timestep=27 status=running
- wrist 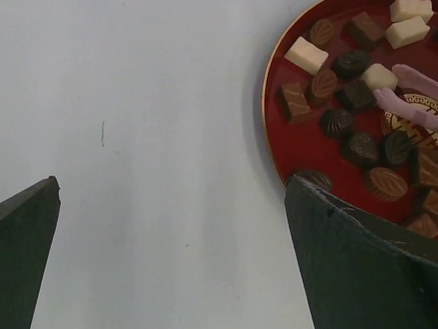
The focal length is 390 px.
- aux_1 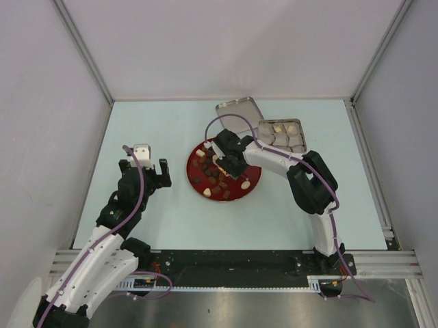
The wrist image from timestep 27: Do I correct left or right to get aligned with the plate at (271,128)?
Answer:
Right, that's it.
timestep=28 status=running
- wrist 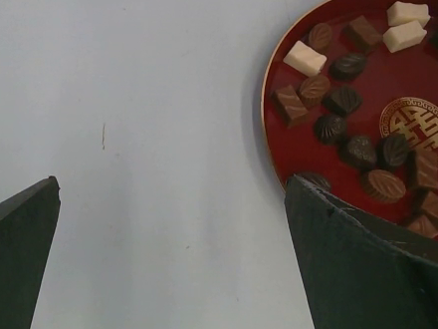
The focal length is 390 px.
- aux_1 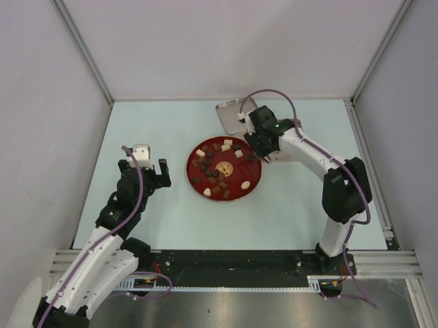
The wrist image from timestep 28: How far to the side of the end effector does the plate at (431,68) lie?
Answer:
Estimate: 25.7 cm to the right.
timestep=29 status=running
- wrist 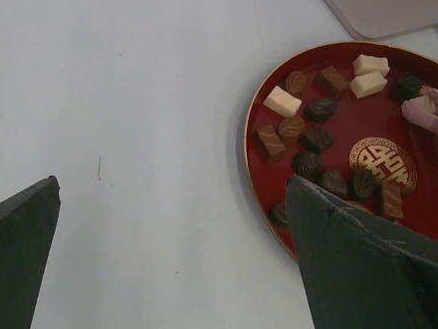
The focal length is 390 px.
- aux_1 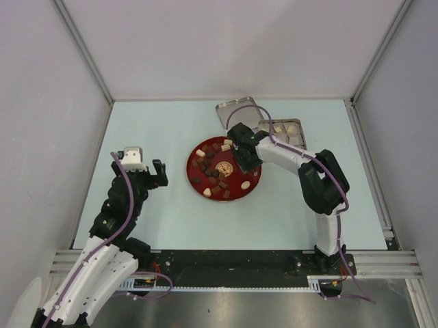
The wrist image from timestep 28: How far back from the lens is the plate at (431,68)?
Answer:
Its depth is about 38.3 cm.
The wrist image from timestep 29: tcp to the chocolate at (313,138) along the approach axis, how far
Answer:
Approximately 17.1 cm.
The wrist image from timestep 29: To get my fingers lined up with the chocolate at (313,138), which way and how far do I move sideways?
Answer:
Just about 14.3 cm to the right.
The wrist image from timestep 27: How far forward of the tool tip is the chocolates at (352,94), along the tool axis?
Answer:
That'd be 17.4 cm.
